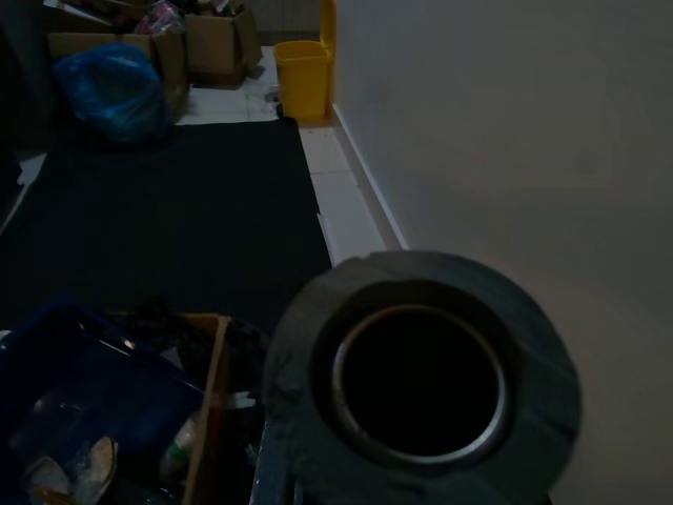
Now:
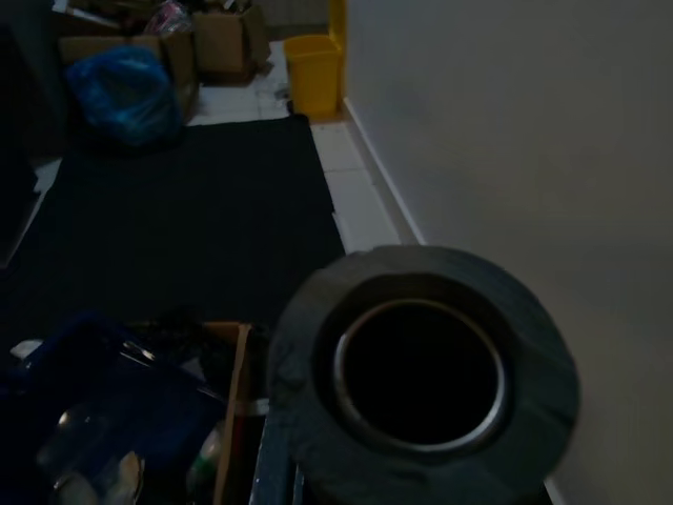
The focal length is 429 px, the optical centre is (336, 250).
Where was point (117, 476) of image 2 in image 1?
[89, 461]
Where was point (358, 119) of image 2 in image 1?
[345, 124]
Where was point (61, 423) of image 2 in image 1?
[37, 407]
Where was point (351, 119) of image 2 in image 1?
[339, 124]
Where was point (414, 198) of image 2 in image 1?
[397, 200]
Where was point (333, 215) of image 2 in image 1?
[318, 215]
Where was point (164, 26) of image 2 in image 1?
[156, 26]
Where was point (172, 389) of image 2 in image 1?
[149, 377]
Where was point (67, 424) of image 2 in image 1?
[42, 409]
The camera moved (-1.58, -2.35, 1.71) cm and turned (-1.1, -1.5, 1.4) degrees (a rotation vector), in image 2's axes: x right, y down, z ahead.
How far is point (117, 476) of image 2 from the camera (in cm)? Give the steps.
Match in image 1: (89, 461)
Lens distortion: small
Without the rotation = (89, 461) rotated by (1.1, 1.5, -1.4) degrees = (111, 454)
Shift in y = 454 - 476 = -22 px
Pixels from centre = 454 - 250 = 204 px
Depth = (focal length * move down - pixels from centre * move ahead) / shift = (429 * (-2.35) - 204 * 1.71) / (-22) = (-1008.15 - 348.84) / (-22) = -1356.99 / (-22) = 61.7 cm
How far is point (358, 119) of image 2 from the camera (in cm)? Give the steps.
Match in image 1: (345, 124)
Lens distortion: small
Without the rotation = (345, 124) rotated by (1.1, 1.5, -1.4) degrees = (353, 115)
Shift in x = 353 - 358 = -5 px, too small to triangulate
Estimated depth: about 158.2 cm
